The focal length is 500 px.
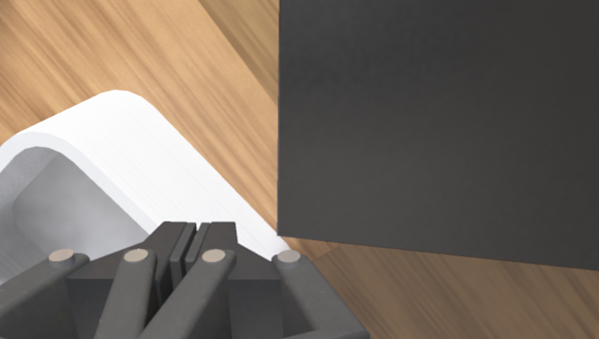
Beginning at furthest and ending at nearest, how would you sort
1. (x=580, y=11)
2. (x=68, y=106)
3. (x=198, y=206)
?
(x=68, y=106)
(x=198, y=206)
(x=580, y=11)

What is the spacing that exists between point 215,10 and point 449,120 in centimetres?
10.9

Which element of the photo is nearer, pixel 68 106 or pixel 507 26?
pixel 507 26

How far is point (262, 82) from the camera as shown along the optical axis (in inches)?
8.64

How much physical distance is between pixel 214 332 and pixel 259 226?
5.76 inches

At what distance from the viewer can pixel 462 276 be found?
0.241m

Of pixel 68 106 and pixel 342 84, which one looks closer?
pixel 342 84

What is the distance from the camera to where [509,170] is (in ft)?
0.551

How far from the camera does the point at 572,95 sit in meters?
0.155

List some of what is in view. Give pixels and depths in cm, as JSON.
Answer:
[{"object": "bin", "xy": [75, 211], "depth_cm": 26.0}, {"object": "box", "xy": [470, 115], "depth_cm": 16.3}]

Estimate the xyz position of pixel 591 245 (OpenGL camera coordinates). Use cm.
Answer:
(10.3, -2.7, -17.3)

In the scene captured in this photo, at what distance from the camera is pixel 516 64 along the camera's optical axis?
0.506 ft

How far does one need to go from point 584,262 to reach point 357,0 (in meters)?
0.122

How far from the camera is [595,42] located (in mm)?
148

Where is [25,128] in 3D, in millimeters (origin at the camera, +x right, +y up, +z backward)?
(-134, 20, -249)

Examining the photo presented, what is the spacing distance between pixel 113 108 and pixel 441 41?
0.136 metres

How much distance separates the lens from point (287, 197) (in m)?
0.186

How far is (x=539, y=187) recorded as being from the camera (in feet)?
0.552
